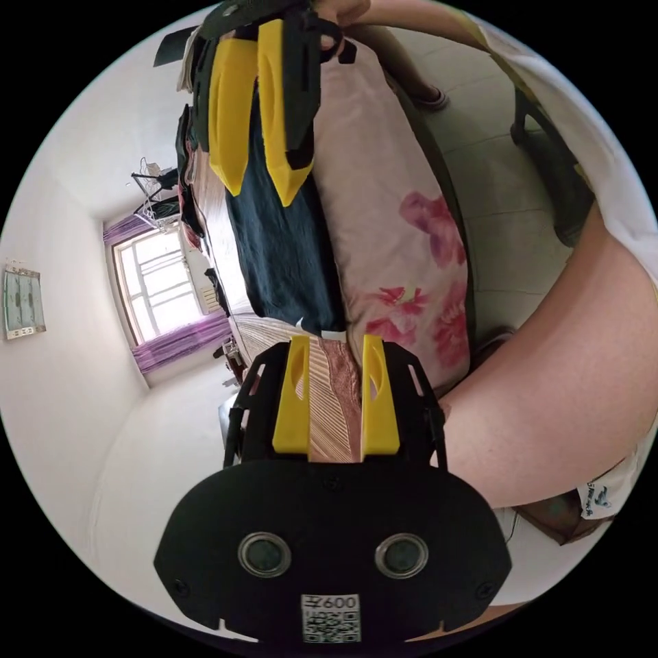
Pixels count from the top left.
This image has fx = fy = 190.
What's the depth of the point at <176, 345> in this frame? 342.5 centimeters.
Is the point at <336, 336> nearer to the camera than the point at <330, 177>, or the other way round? The point at <330, 177>.
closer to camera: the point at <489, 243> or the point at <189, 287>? The point at <489, 243>.
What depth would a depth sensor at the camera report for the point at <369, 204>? 18.6 centimeters.
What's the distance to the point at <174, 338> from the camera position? 338.4 centimeters.
